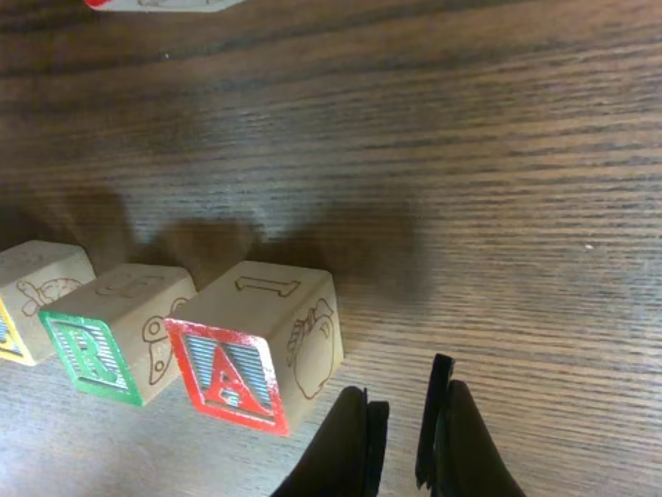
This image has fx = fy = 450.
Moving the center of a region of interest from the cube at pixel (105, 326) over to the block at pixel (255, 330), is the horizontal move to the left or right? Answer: right
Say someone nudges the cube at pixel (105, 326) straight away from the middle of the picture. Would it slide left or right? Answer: left
